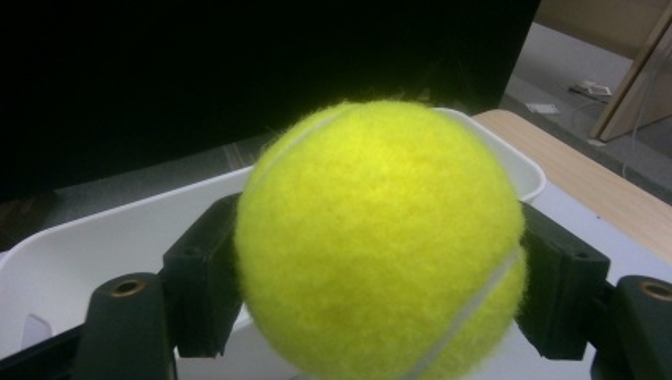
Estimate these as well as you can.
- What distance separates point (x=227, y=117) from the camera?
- around 1143 mm
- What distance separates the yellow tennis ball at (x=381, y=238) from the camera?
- around 63 mm
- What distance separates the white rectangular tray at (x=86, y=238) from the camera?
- around 184 mm
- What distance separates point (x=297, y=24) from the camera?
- around 1006 mm
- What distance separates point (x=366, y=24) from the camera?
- around 1096 mm
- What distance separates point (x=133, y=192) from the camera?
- around 1330 mm
